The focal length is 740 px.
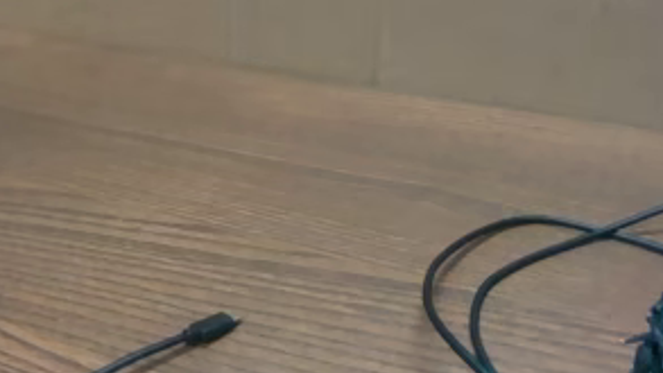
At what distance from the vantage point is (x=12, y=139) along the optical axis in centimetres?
55.2

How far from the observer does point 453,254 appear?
1.464 feet

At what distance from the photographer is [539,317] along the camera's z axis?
40.0cm

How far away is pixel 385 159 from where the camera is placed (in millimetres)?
543

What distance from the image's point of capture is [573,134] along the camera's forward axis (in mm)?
591

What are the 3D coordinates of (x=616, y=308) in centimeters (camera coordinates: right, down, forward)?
(15.0, 6.3, 41.0)

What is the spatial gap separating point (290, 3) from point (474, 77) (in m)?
0.176

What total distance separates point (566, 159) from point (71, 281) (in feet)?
1.168

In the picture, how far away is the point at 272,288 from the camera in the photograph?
0.412m

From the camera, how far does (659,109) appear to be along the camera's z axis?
1.947 ft

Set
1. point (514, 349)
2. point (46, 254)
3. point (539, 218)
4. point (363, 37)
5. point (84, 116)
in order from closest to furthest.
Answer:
point (514, 349)
point (46, 254)
point (539, 218)
point (84, 116)
point (363, 37)

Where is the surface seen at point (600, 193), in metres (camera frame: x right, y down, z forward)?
(0.181, 0.003, 0.512)

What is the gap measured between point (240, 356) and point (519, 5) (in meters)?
0.374

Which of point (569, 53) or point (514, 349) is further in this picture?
point (569, 53)

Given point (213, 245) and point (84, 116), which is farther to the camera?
point (84, 116)

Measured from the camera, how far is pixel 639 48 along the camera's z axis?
0.577 meters

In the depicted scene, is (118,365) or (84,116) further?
(84,116)

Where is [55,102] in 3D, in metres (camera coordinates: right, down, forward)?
(-0.238, -0.072, 0.612)

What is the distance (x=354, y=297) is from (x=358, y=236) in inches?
2.26

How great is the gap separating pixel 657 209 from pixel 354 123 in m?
0.226

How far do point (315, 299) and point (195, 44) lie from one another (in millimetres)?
380

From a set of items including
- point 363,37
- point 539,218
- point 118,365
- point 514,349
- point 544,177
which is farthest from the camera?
point 363,37

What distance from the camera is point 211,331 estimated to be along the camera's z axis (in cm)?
37.4
